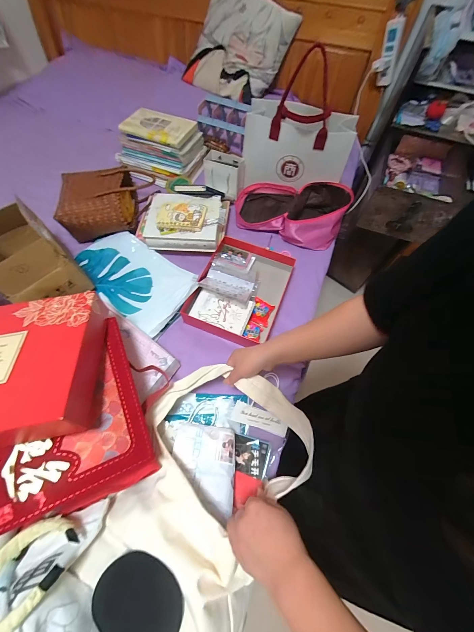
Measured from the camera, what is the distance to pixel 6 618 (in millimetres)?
307

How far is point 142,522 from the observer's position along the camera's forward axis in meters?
0.41

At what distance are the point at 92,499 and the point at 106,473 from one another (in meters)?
0.07

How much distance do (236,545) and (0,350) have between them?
1.525 feet

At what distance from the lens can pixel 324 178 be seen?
0.87 m

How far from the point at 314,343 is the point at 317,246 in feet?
1.67

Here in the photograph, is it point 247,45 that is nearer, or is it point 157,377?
point 157,377

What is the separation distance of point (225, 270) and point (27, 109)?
1391mm

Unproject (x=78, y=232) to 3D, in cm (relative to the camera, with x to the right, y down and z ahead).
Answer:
(-49.5, -26.4, 78.5)

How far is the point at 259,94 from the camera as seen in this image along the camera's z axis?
104.8 cm

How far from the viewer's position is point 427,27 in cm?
76.7

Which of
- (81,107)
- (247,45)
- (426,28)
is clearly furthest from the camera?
(81,107)

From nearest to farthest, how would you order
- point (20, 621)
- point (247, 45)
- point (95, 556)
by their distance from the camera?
point (20, 621) → point (95, 556) → point (247, 45)

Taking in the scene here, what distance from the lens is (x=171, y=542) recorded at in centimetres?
38.7

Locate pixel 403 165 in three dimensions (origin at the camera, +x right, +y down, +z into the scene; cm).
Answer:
(58.0, -52.4, 86.7)

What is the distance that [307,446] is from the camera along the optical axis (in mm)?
471

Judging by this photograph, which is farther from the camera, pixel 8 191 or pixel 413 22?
pixel 8 191

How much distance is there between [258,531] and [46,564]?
318 millimetres

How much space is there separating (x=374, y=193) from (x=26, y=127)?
5.380 ft

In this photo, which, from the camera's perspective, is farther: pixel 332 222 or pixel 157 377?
pixel 332 222

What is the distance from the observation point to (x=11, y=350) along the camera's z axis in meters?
0.41

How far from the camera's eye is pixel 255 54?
3.151ft

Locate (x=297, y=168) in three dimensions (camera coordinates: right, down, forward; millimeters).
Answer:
(198, -486, 821)
